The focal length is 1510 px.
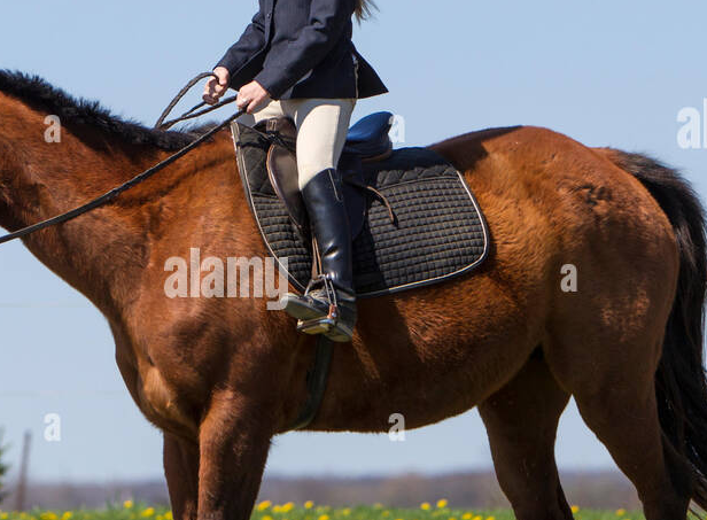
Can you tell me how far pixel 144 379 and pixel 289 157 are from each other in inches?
43.4

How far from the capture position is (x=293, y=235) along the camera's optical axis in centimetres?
620

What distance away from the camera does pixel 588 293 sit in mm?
6708

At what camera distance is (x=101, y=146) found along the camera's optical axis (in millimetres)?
6478

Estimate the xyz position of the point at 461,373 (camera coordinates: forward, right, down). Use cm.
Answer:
(643, 46, 48)

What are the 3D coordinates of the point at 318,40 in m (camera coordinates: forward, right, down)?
(6.08, -0.14, -0.87)

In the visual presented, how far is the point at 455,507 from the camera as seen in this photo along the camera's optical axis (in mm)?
14066

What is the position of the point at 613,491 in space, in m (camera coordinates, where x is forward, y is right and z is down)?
(15.94, 2.71, 2.43)

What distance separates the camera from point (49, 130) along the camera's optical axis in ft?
21.0

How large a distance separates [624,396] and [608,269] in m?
0.57

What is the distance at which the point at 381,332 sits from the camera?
633 cm

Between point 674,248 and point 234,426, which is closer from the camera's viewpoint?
point 234,426

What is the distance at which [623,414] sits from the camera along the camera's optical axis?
22.1 feet

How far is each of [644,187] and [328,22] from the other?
1986 millimetres

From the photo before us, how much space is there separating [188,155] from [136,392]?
1067 millimetres

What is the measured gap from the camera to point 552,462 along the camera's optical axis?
708 centimetres

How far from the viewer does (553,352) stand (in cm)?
675

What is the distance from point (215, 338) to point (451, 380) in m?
1.07

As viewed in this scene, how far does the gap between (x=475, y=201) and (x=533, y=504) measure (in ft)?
4.82
